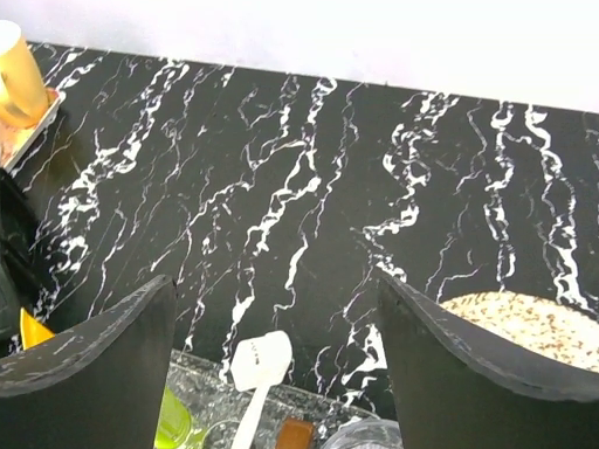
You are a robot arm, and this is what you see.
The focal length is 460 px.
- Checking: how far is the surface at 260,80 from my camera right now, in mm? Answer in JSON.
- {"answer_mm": 610}
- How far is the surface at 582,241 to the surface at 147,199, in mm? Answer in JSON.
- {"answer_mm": 443}
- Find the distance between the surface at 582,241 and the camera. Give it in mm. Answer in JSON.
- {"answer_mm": 450}
